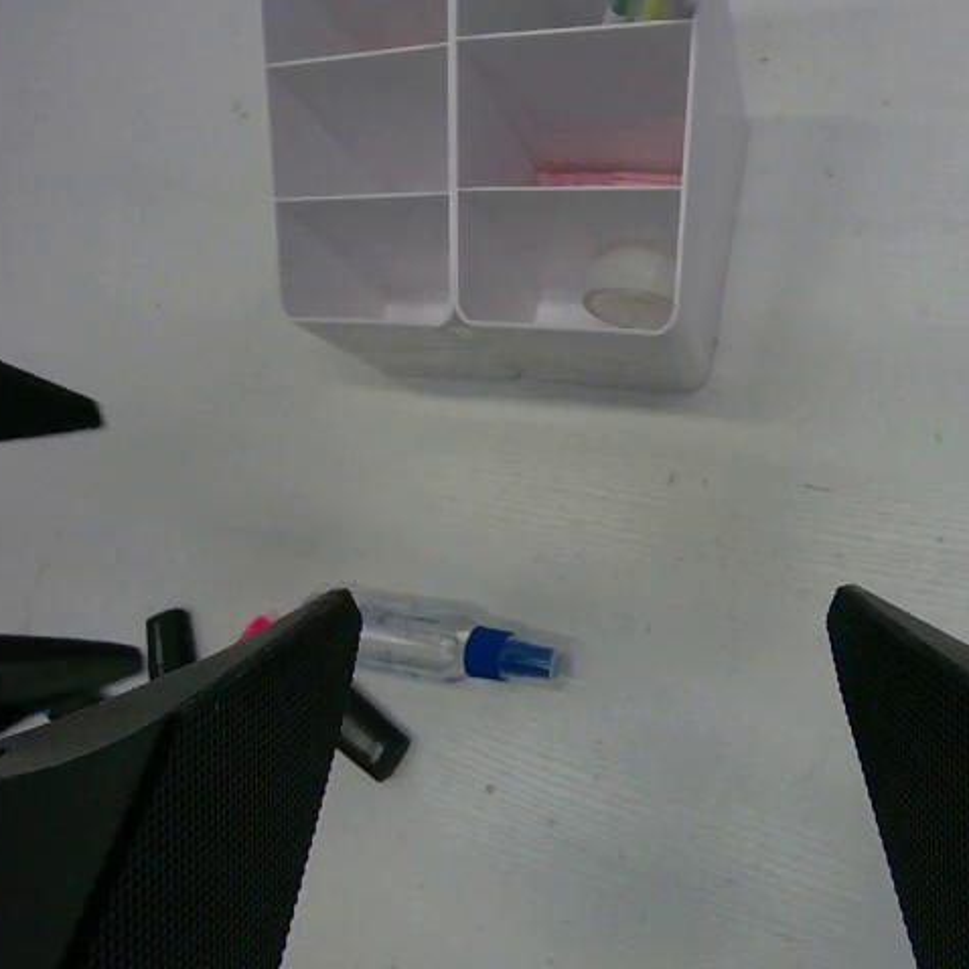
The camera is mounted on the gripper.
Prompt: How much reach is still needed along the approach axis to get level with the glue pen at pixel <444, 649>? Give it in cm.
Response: 9.0 cm

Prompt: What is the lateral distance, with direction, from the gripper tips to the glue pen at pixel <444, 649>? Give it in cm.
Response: 6.8 cm left

